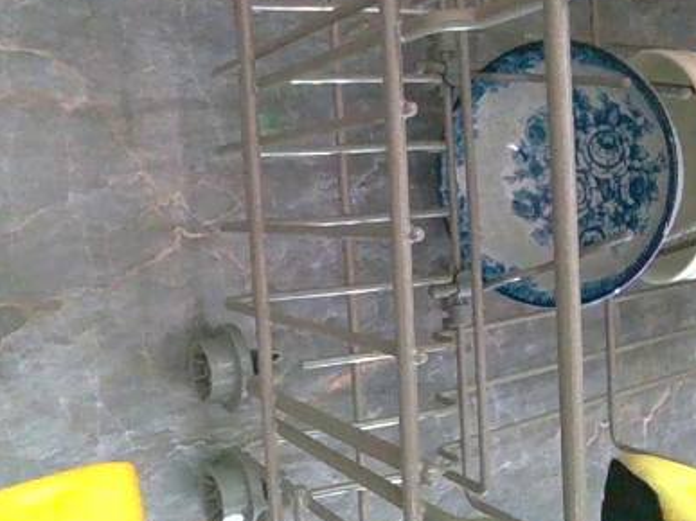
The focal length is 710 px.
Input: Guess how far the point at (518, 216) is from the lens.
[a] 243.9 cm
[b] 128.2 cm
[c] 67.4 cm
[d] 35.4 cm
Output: [d] 35.4 cm
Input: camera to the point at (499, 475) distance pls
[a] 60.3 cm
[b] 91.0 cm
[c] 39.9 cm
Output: [c] 39.9 cm
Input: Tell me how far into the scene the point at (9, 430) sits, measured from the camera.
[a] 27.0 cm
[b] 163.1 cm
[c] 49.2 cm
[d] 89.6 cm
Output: [a] 27.0 cm
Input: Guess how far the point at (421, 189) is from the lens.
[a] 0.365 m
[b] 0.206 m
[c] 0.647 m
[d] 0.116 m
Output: [a] 0.365 m
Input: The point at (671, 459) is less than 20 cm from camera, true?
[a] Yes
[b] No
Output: [b] No
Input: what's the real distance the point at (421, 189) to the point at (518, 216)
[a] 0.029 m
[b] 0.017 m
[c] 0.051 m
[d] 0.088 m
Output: [c] 0.051 m
